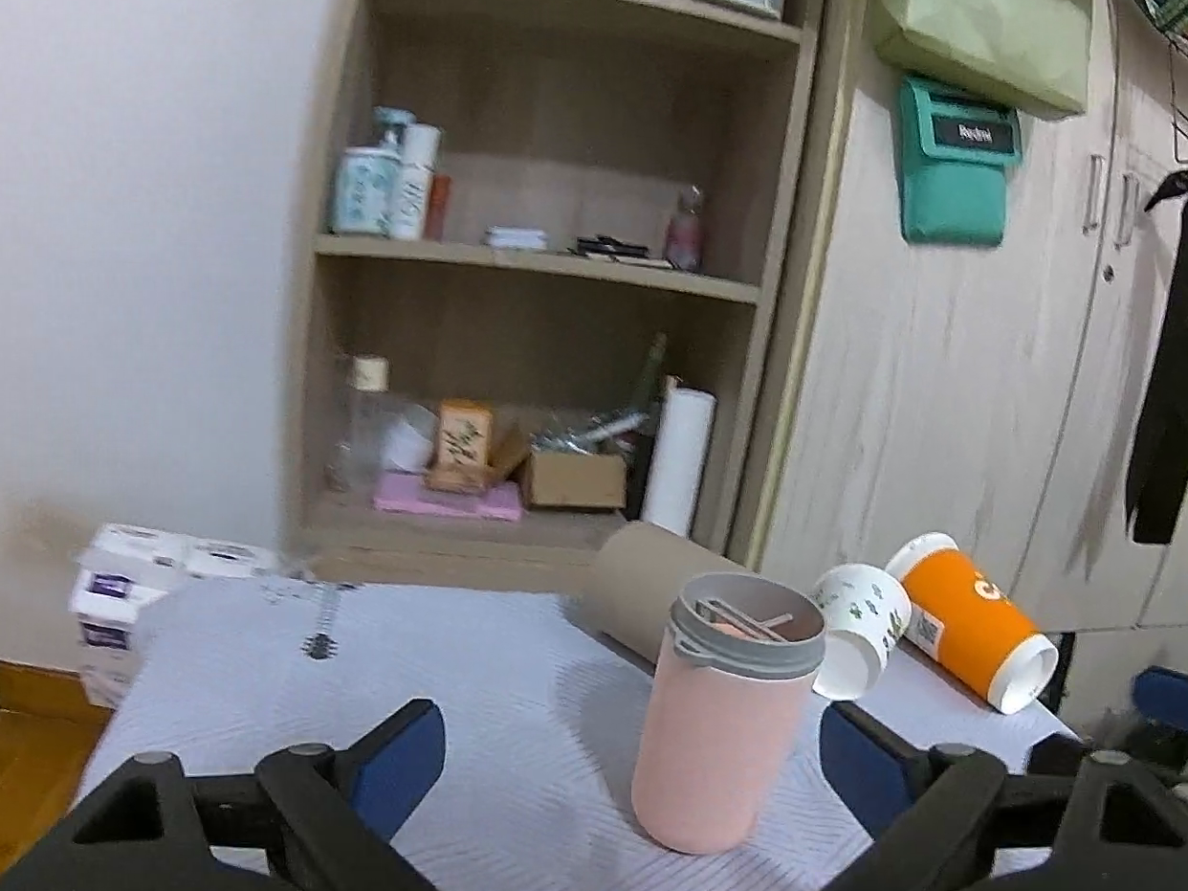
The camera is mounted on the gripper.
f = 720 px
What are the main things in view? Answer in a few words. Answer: Cups, a brown cylinder, a covered table, shelves, cabinet doors, a gripper
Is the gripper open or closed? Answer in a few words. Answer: It is open
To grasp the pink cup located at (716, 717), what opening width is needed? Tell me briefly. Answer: The pink cup located at (716, 717): about 5.9 cm.
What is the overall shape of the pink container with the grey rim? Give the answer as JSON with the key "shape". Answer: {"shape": "cylinder"}
